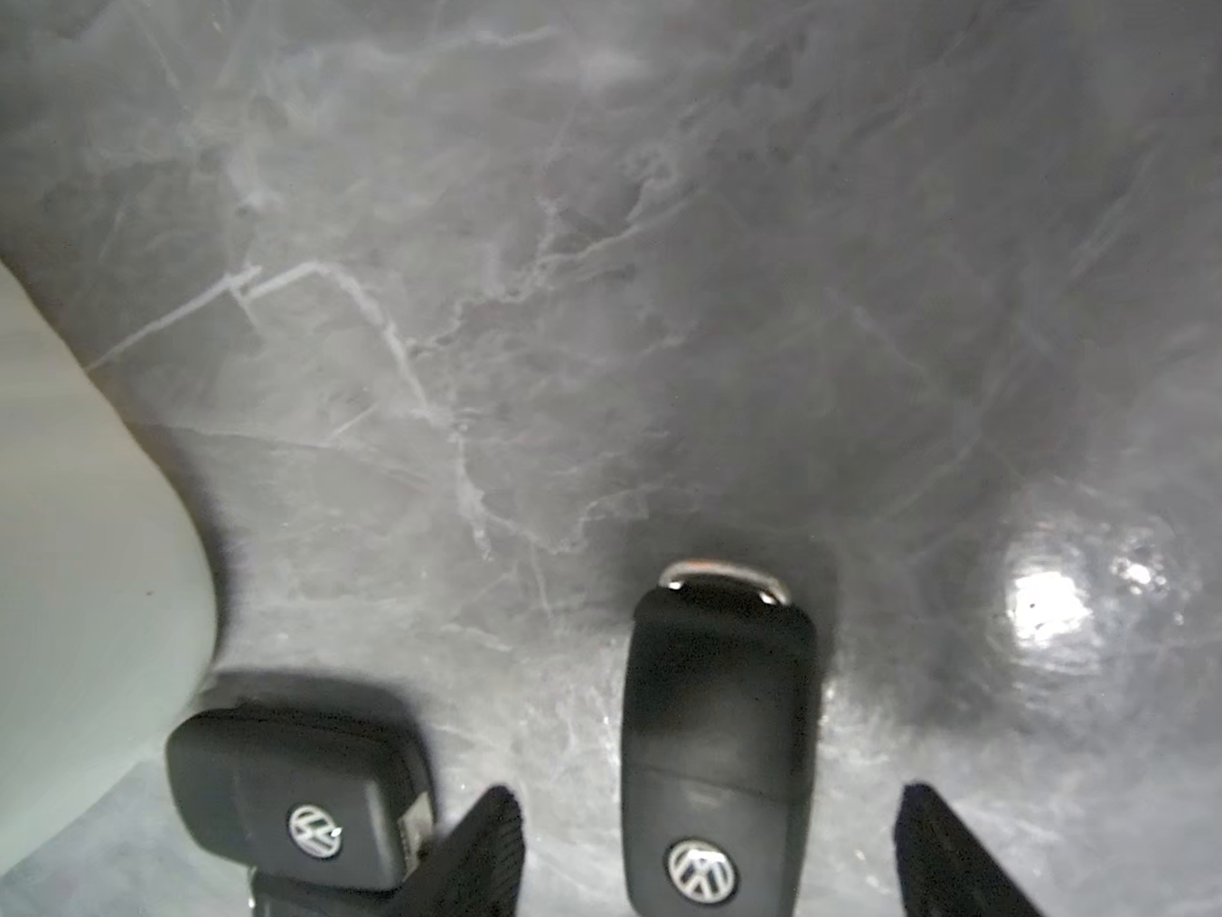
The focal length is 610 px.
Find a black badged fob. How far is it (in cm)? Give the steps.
Location: (720, 699)
Edge pixels: (622, 748), (812, 762)
Size in the image = √((812 − 622)² + (762 − 748)²) = 191 px
Real size ≈ 3.2 cm
Depth = focal length × real size / size in the image = 610 × 3.2 / 191 = 10.2 cm
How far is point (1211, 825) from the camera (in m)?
0.100
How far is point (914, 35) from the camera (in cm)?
8.5
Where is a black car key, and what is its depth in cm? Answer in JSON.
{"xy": [305, 797], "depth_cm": 12.9}
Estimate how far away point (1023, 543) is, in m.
0.097
